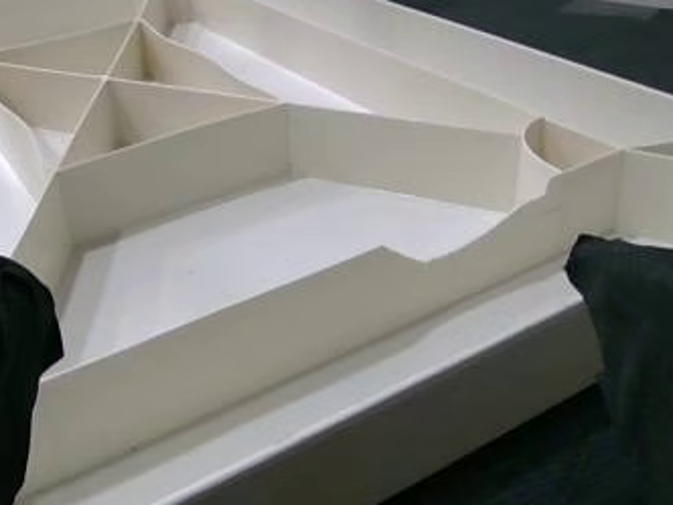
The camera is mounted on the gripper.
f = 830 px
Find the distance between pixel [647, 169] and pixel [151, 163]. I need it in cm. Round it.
17 centimetres

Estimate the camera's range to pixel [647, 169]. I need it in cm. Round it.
27 centimetres

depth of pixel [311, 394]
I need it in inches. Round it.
8 inches

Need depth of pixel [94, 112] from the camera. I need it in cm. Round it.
34 centimetres

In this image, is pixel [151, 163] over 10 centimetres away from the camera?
yes

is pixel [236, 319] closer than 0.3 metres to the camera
yes

